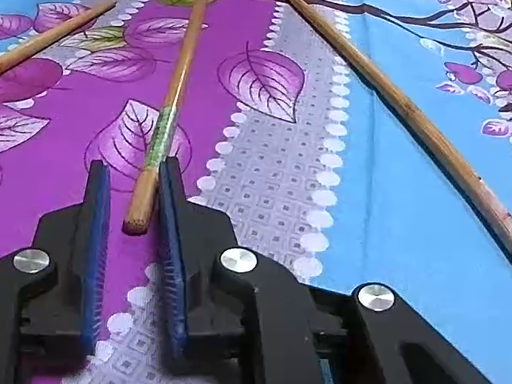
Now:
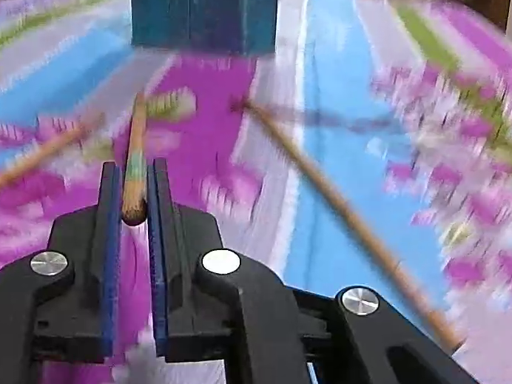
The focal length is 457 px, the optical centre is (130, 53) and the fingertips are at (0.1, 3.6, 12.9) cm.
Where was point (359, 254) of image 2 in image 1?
[430, 164]
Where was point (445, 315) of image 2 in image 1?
out of view
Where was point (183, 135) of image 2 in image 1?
[207, 22]
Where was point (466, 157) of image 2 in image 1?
out of view
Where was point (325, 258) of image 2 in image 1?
[387, 170]
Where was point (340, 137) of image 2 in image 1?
[389, 32]
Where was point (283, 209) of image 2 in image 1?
[331, 109]
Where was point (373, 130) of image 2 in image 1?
[424, 28]
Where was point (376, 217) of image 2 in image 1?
[443, 122]
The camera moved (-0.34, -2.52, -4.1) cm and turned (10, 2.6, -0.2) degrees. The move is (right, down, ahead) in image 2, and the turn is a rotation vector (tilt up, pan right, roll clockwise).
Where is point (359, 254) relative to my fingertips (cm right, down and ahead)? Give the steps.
In image 1: (430, 164)
Lens distortion: too large to triangulate
Depth ≈ 16.3 cm
Right of the camera ≈ 9.7 cm
Down from the camera ≈ 8.5 cm
From the fingertips = (right, down, depth) - fingertips = (9.7, 8.5, 16.3) - (0.1, 3.6, 12.9) = (9.6, 4.9, 3.4) cm
Between the fingers? no
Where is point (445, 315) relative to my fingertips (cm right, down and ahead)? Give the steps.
In image 1: out of view, so can't triangulate
Depth ≈ 11.9 cm
Right of the camera ≈ 11.8 cm
Down from the camera ≈ 9.8 cm
From the fingertips = (right, down, depth) - fingertips = (11.8, 9.8, 11.9) - (0.1, 3.6, 12.9) = (11.7, 6.2, -1.0) cm
Between the fingers? no
